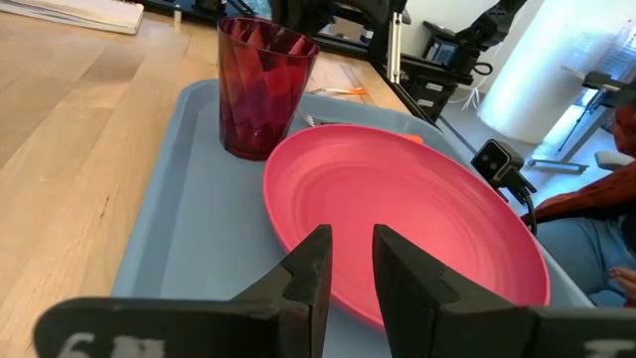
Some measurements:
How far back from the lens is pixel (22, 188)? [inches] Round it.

Its depth is about 9 inches.

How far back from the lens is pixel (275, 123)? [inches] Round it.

Its depth is about 12 inches.

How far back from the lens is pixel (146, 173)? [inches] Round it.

Its depth is about 11 inches.

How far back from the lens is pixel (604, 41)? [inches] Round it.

Its depth is about 102 inches.

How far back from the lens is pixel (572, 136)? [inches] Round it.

Its depth is about 123 inches.

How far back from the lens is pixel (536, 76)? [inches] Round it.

Its depth is about 114 inches.

